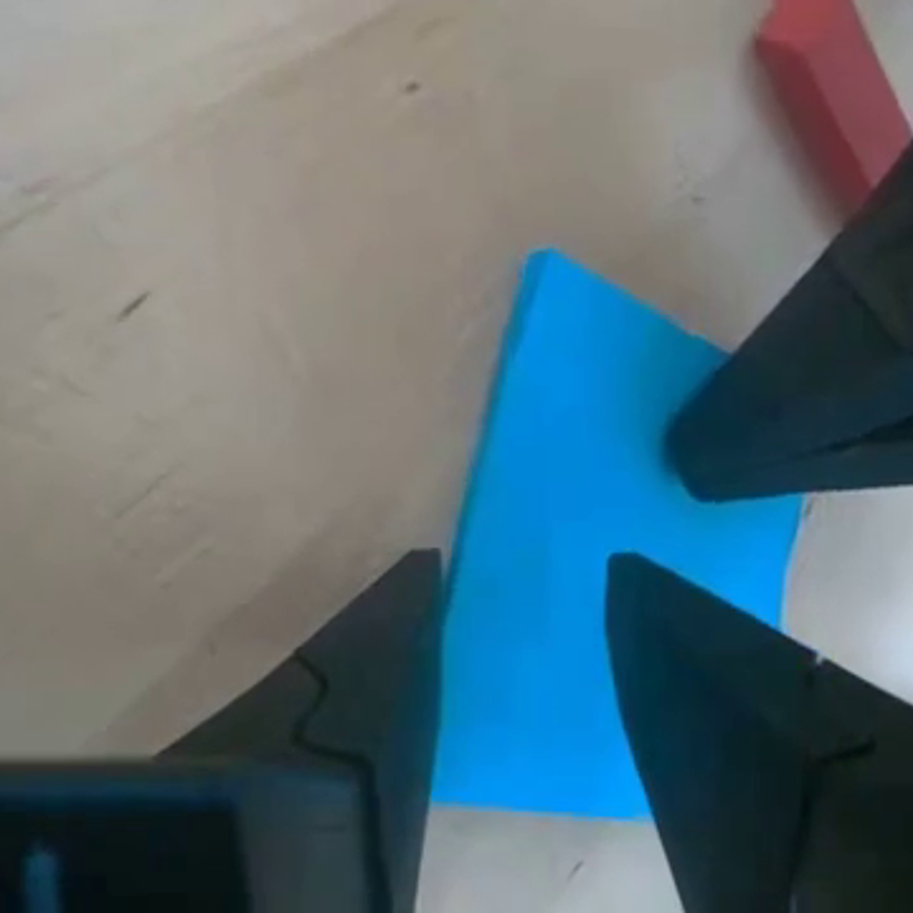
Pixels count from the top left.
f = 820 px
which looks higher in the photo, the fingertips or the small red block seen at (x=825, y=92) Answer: The small red block seen at (x=825, y=92).
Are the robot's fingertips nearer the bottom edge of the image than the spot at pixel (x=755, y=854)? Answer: No.
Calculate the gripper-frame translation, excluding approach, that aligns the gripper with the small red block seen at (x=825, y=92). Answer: 5.7 centimeters right, 6.4 centimeters up.
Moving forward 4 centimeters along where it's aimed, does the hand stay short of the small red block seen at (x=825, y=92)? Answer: Yes.
